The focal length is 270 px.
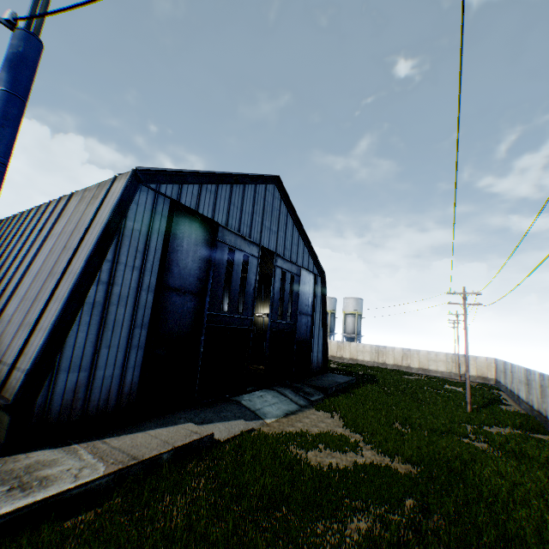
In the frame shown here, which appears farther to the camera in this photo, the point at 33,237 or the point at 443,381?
the point at 443,381

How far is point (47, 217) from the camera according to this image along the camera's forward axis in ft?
50.4

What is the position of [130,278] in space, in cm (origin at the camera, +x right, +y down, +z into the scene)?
(-642, 17, 1227)

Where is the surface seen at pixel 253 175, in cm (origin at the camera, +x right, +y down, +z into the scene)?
(-152, -718, 1989)

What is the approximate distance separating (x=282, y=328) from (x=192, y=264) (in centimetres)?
1043

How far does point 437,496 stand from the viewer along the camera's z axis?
9469mm

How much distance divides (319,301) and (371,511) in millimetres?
22870

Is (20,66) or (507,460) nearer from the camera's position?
(20,66)

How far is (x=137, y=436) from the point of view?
10.6m

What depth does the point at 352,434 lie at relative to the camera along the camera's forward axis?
14789 mm

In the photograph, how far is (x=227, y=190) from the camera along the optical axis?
58.7 feet

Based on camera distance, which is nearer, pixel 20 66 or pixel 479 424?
pixel 20 66

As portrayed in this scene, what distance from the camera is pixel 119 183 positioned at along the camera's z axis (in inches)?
489

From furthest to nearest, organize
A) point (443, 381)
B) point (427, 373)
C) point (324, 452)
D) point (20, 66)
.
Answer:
point (427, 373)
point (443, 381)
point (324, 452)
point (20, 66)

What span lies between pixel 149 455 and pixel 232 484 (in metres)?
2.96

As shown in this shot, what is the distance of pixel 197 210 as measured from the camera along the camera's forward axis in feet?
51.5

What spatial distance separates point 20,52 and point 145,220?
10868mm

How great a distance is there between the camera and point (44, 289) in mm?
11453

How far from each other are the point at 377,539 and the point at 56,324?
11.7 metres

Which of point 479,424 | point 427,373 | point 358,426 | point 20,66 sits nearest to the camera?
point 20,66

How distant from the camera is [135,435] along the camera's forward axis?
10664 millimetres

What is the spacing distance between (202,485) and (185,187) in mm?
13300

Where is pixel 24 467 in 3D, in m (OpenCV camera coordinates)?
(-7.18, 5.55, 7.88)
